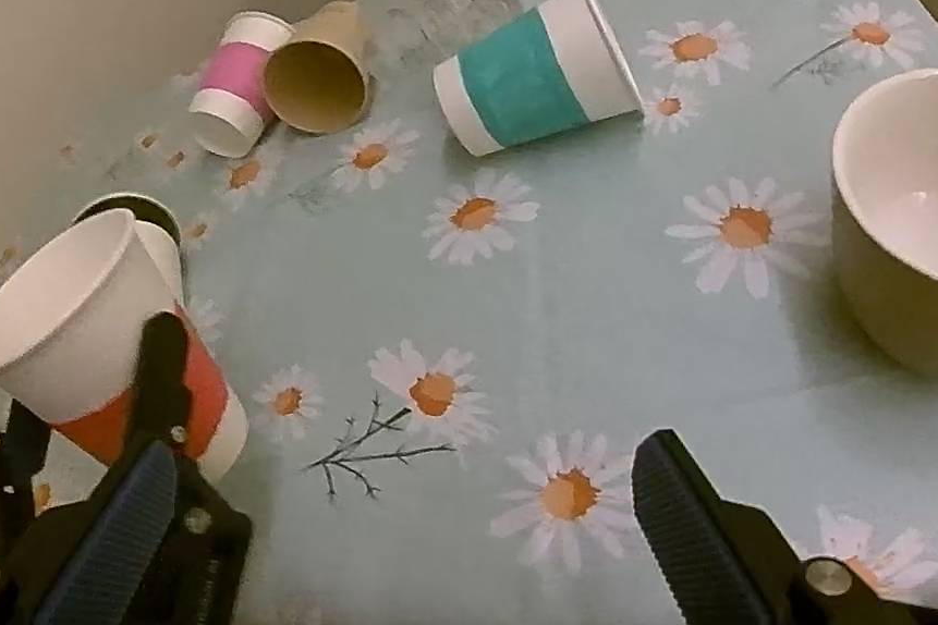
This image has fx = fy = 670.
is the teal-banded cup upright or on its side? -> on its side
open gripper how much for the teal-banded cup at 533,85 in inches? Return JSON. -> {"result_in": 2.4}
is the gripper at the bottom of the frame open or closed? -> The gripper is open, with its two black jaws spread wide apart.
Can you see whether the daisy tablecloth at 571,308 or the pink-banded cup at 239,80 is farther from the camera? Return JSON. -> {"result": "pink-banded cup"}
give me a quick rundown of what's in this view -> Several cups are scattered around a pale blue-green surface printed with white and orange flowers. Some have coloured bands, and a larger white-lined container is at the right edge. Black gripper jaws reach in from the bottom, and another dark gripper-like part is by the cup with the red band on the left.
